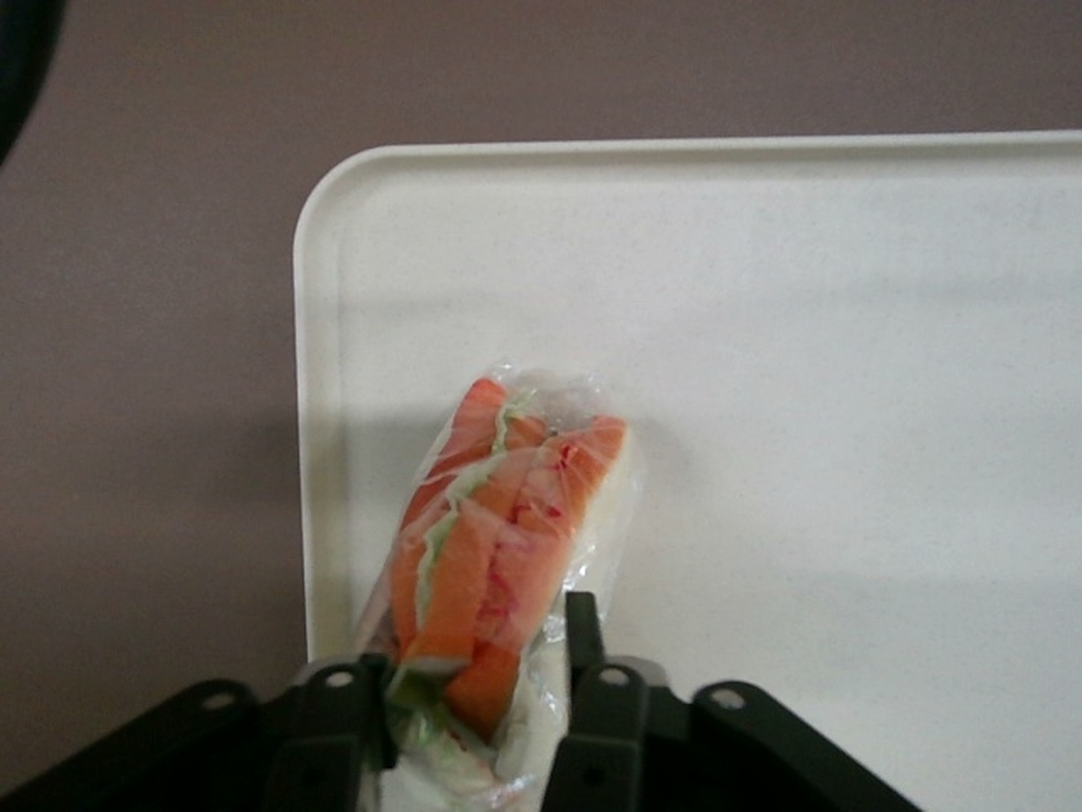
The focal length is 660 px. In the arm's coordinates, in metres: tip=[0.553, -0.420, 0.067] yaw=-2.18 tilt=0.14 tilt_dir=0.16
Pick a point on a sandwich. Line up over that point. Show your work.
Sandwich: pixel (499, 542)
Where the gripper would land: (496, 625)
Gap right in the picture ≈ 0.003 m
Gap up in the picture ≈ 0.024 m
Picture right, in the arm's axes = (cos(yaw), sin(yaw)) = (cos(-2.18), sin(-2.18)) = (-0.572, -0.820)
Picture up, in the arm's axes = (-sin(yaw), cos(yaw)) = (0.820, -0.572)
Move = gap right * picture right + gap up * picture up = 0.003 * (-0.572, -0.820) + 0.024 * (0.820, -0.572) = (0.018, -0.016) m
Goal = tip + move = (0.553, -0.420) + (0.018, -0.016) = (0.571, -0.436) m
Distance to move = sqrt(0.018^2 + (-0.016)^2) = 0.024 m
Lined up before moving (within 0.02 m)? 0.024 >= 0.02, so no
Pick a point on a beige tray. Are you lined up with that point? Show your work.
Beige tray: pixel (846, 339)
Where the gripper would land: (496, 625)
Gap right in the picture ≈ 0.105 m
Gap up in the picture ≈ 0.072 m
Picture right, in the arm's axes = (cos(yaw), sin(yaw)) = (cos(-2.18), sin(-2.18)) = (-0.572, -0.820)
Picture up, in the arm's axes = (-sin(yaw), cos(yaw)) = (0.820, -0.572)
Move = gap right * picture right + gap up * picture up = 0.105 * (-0.572, -0.820) + 0.072 * (0.820, -0.572) = (-0.001, -0.127) m
Goal = tip + move = (0.553, -0.420) + (-0.001, -0.127) = (0.552, -0.547) m
Distance to move = sqrt((-0.001)^2 + (-0.127)^2) = 0.127 m
Lined up (within 0.02 m)? 0.127 >= 0.02, so no
